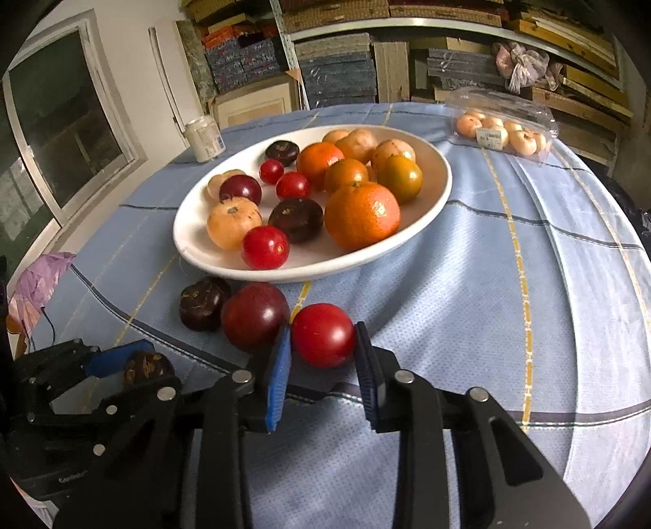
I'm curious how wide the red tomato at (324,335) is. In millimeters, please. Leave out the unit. 30
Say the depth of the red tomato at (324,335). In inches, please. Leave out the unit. 4.4
